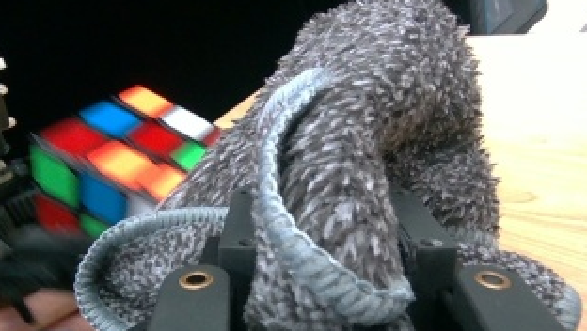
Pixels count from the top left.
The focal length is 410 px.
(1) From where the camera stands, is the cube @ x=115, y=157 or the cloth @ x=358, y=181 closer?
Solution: The cloth
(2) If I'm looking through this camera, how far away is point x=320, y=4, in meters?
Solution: About 1.345 m
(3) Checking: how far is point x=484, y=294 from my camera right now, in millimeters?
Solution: About 66 mm
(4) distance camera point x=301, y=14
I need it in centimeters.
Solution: About 132.3 cm
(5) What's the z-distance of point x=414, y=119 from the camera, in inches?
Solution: About 3.6 in
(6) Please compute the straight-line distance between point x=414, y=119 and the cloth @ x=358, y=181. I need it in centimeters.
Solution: About 2.7 cm
